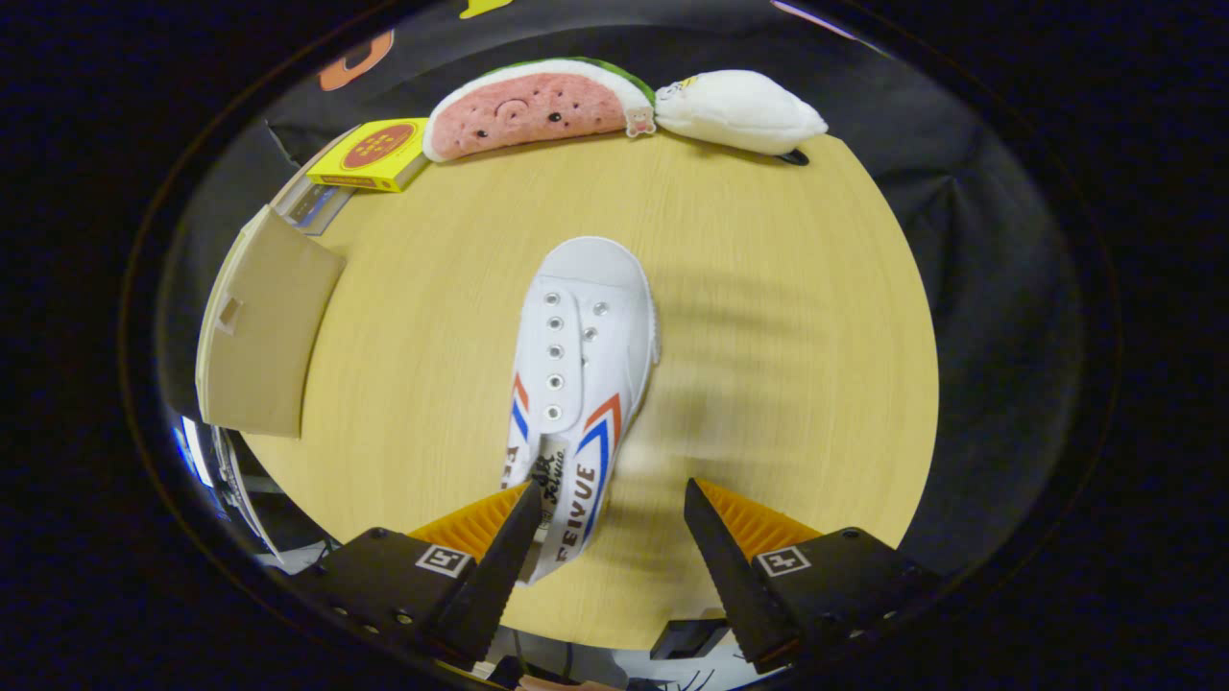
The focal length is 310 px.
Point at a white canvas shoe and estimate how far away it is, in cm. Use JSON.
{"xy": [580, 384], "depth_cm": 16.1}
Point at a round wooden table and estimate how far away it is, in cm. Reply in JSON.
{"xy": [769, 337], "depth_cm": 20.8}
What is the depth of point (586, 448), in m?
0.153
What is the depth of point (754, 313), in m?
0.214
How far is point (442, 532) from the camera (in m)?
0.080
